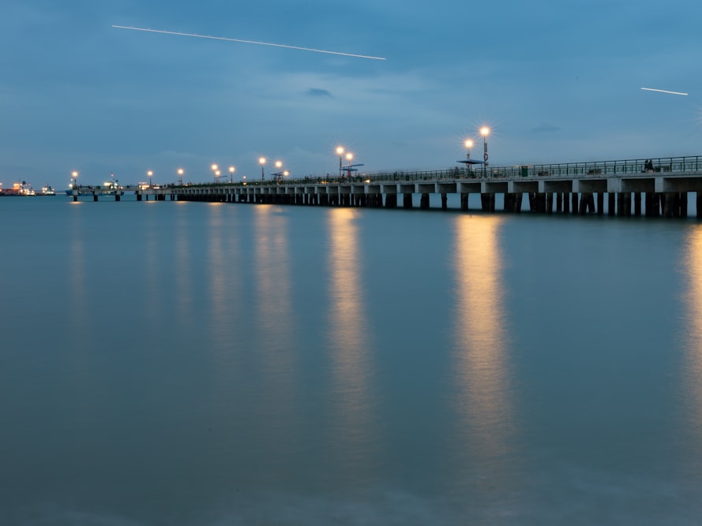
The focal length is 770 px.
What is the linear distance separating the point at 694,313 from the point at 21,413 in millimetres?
14575

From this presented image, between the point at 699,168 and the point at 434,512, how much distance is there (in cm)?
5055

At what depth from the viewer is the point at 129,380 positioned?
12.0 meters

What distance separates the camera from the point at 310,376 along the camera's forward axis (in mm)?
12042

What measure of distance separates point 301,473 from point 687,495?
3695 mm

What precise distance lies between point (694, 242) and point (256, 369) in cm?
3101

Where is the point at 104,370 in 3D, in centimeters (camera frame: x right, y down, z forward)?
(-406, 177, 1278)

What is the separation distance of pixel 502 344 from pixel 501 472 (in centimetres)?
684

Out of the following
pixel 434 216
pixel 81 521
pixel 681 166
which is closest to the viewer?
pixel 81 521

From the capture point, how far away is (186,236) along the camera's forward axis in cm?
5079

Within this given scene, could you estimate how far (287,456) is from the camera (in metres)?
8.37

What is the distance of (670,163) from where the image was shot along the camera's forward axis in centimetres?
5498

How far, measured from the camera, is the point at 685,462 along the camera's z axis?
795 cm

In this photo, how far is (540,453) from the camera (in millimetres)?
8291

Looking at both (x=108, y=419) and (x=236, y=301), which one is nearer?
(x=108, y=419)

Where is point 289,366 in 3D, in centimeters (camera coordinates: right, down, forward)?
(-103, 173, 1288)

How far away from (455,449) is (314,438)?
5.37 ft

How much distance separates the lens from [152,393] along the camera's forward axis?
11.2m

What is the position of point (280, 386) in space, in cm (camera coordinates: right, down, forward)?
(-105, 184, 1153)

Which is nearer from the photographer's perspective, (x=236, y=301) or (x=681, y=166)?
(x=236, y=301)

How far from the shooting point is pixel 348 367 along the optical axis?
41.5 feet

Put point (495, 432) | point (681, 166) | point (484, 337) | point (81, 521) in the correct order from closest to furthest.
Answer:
point (81, 521) < point (495, 432) < point (484, 337) < point (681, 166)
